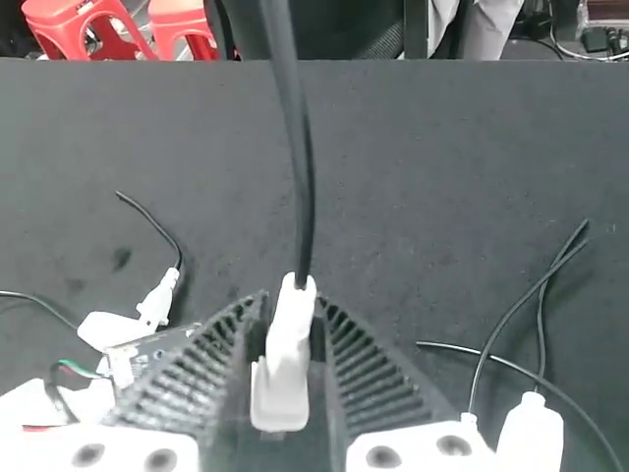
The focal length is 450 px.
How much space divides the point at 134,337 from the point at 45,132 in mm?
285

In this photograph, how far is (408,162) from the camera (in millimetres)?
333

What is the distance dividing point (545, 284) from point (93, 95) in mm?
459

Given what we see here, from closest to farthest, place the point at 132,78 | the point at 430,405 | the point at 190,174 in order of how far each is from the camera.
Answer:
the point at 430,405 → the point at 190,174 → the point at 132,78

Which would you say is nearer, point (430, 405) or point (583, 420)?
point (430, 405)

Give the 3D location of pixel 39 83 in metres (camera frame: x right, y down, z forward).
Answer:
(-0.310, -0.168, 0.516)

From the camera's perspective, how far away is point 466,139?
33.2cm

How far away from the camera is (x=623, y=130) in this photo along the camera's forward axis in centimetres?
30.3

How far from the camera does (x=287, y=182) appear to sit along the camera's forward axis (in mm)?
351

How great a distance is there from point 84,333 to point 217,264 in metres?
0.101

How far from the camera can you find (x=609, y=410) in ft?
0.728

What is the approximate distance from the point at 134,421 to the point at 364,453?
0.041 metres

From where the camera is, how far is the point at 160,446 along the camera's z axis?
0.072 m

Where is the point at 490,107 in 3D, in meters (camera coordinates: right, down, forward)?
(0.139, -0.093, 0.342)

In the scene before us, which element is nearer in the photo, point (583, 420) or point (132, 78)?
point (583, 420)

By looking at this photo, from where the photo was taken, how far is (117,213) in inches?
14.76

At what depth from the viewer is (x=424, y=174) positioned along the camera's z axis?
324 mm

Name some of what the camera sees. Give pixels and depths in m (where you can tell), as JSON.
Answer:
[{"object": "clamped plug", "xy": [283, 365], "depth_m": 0.121}, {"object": "black cable", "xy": [301, 155]}]
